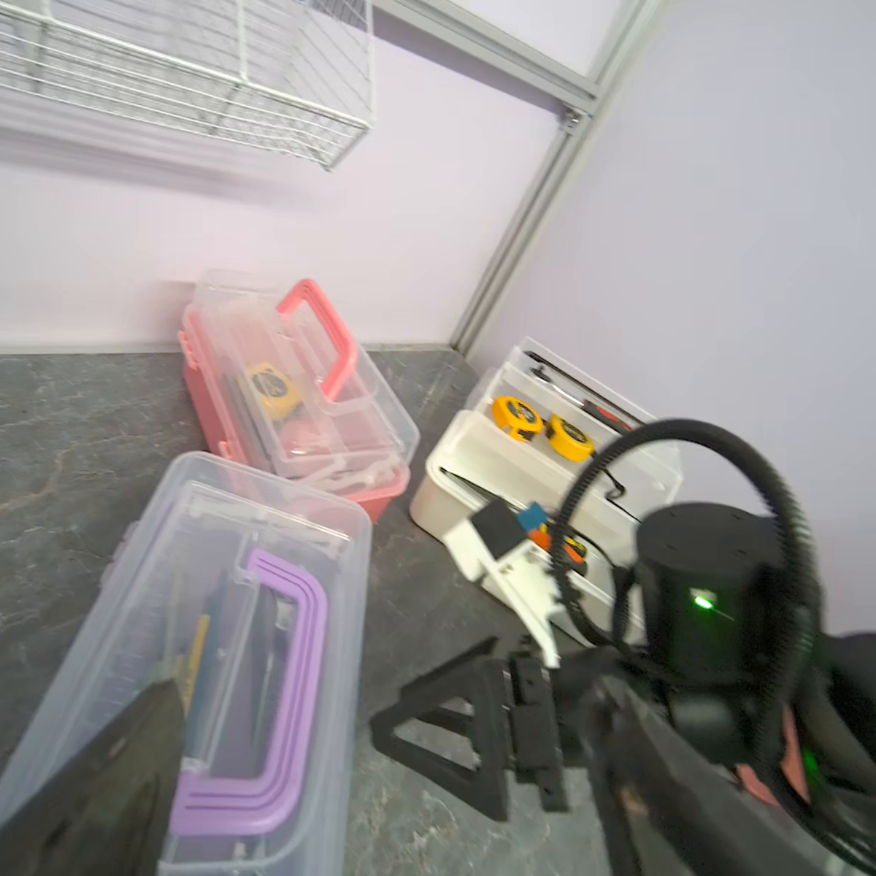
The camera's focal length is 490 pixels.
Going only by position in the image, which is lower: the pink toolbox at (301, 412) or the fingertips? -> The fingertips are lower in the image.
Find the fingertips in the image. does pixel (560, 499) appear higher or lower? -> In the image, pixel (560, 499) appears higher than the fingertips.
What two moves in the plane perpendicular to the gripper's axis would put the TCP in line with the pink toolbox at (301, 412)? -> Move the gripper 5.9cm to the left and 8.6cm down.
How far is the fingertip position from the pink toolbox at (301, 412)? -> Something like 33.2cm.
